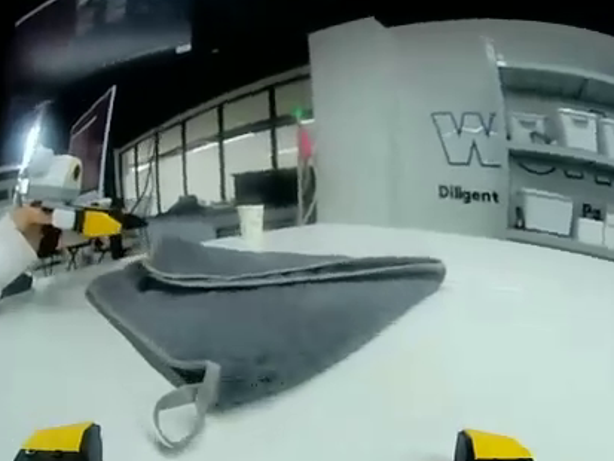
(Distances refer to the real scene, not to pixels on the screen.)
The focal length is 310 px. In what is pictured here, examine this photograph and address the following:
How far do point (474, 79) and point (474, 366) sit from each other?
2816 millimetres

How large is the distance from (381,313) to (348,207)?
2662 millimetres

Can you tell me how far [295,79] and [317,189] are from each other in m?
1.729

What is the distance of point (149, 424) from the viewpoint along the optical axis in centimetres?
12.4

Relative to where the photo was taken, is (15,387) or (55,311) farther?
(55,311)

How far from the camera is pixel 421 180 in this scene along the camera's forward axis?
8.512ft

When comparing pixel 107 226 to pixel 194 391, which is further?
pixel 107 226

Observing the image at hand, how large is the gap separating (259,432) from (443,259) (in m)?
0.504

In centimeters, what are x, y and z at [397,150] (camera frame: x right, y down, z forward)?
(80.3, -72.1, 265.8)

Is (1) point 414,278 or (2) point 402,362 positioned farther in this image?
(1) point 414,278

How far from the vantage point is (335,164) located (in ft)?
9.474

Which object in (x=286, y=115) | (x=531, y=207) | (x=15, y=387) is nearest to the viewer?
(x=15, y=387)

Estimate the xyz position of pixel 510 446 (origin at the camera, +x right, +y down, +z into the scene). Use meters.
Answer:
(0.069, 0.063, 0.067)

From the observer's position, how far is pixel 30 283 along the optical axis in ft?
1.259

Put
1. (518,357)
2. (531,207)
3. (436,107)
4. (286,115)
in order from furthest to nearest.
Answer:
(286,115)
(436,107)
(531,207)
(518,357)

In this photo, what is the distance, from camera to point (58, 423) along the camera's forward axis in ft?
0.355

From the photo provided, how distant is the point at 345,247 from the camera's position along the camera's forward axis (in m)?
0.659

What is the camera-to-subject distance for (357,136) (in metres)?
2.770

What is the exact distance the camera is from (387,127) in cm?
264.6

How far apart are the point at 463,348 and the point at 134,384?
0.239 meters

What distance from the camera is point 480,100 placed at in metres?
2.213

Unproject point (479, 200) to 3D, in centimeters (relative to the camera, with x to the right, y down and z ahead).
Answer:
(143.2, -31.0, 234.4)

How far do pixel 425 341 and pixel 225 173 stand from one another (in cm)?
455.0
